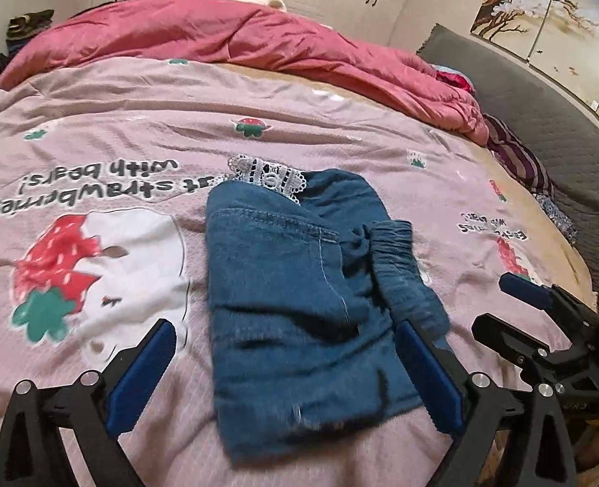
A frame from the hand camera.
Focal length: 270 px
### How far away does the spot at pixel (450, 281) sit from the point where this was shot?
0.257 meters

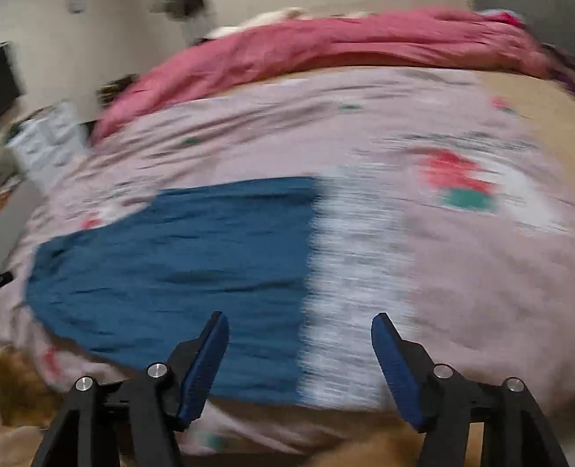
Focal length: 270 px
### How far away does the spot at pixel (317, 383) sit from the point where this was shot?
0.153 meters

